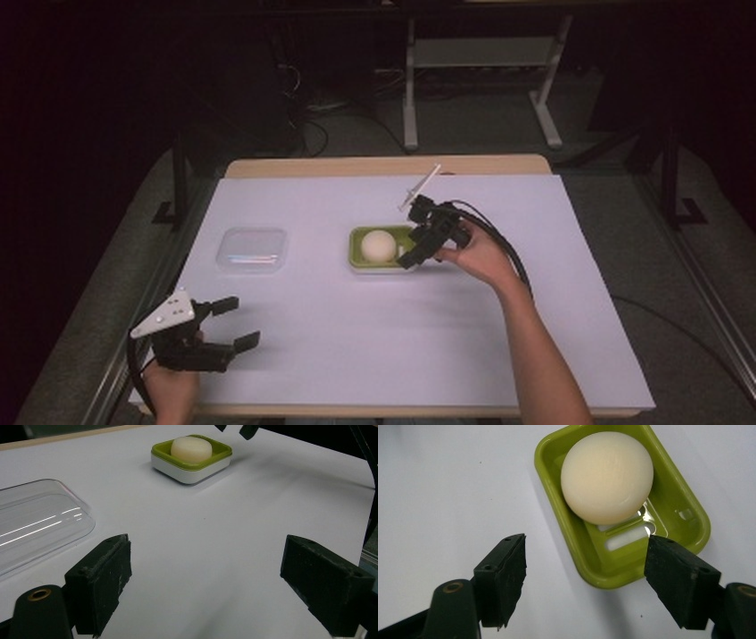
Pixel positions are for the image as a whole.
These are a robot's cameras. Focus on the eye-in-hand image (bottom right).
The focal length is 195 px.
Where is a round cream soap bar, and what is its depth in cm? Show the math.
Pixel: (606, 476)
Endpoints: (561, 478), (653, 478)
Span in pixels = 653 - 561 = 92 px
True span ≈ 6.4 cm
Distance = focal length · true span / span in pixels = 195 · 6.4 / 92 = 13.6 cm
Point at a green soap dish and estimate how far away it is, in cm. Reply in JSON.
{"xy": [592, 559], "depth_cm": 14.3}
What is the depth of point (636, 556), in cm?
15.3
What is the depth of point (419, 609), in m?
0.177
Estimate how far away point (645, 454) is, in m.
0.134
